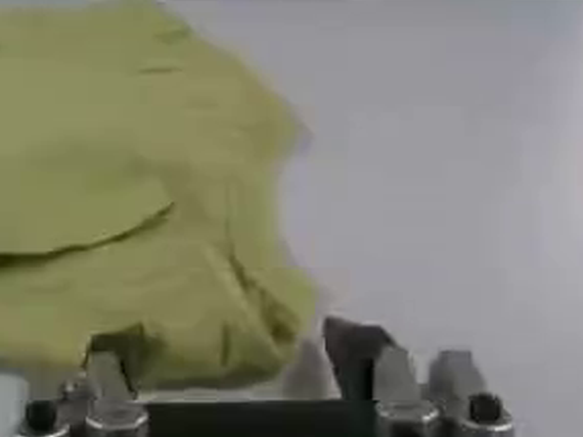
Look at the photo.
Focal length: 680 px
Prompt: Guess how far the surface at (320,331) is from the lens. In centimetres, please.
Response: 25.5 cm

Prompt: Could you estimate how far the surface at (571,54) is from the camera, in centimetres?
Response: 50.4 cm

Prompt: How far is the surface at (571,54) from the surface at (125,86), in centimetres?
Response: 32.0 cm

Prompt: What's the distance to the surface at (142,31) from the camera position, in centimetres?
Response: 47.8 cm

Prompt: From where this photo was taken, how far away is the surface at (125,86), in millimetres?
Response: 405 mm

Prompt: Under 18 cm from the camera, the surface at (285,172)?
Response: no

